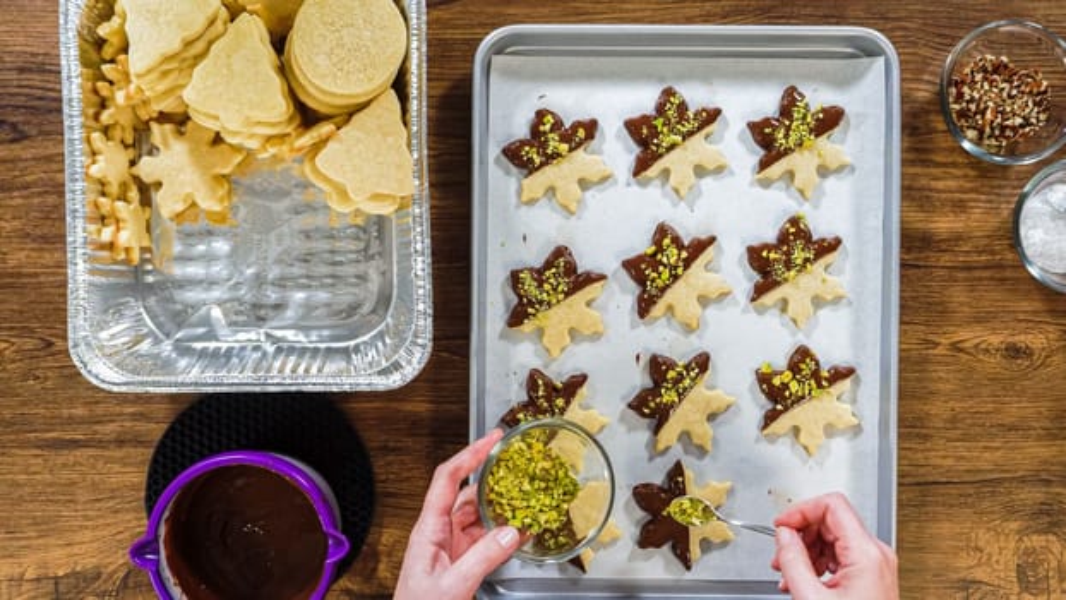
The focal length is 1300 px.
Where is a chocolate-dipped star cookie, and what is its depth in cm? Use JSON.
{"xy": [797, 141], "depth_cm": 101.3}
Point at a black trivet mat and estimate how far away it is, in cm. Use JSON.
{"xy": [280, 436], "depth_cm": 100.1}
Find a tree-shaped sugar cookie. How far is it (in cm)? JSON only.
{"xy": [242, 86], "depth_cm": 89.2}
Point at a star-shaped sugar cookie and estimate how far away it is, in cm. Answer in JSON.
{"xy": [676, 276], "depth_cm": 101.3}
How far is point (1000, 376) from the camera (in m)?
1.04
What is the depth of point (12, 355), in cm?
102.1
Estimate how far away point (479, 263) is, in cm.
100.6
